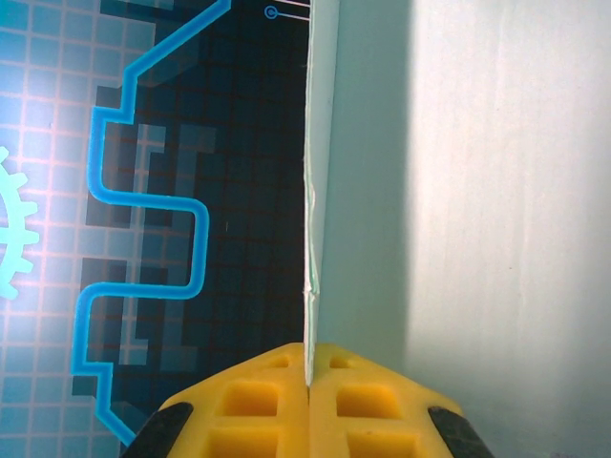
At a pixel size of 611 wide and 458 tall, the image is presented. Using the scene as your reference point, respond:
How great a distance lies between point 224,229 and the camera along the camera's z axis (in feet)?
1.618

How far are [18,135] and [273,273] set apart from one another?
1.167ft

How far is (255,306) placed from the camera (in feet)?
1.652

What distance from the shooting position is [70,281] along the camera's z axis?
1.514ft

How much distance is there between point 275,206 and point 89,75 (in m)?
0.283

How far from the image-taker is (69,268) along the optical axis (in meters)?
0.461

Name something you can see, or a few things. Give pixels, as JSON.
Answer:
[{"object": "upright box panel", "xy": [458, 191]}]

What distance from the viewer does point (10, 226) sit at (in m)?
0.448

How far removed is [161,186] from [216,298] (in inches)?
6.37

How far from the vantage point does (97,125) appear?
46.2 cm

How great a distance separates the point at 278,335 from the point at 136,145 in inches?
12.26

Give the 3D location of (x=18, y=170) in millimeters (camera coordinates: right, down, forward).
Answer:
(-349, -71, 447)

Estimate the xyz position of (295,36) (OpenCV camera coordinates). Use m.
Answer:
(-0.014, -0.260, 0.502)

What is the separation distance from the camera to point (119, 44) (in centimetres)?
46.3

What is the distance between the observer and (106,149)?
1.523 ft
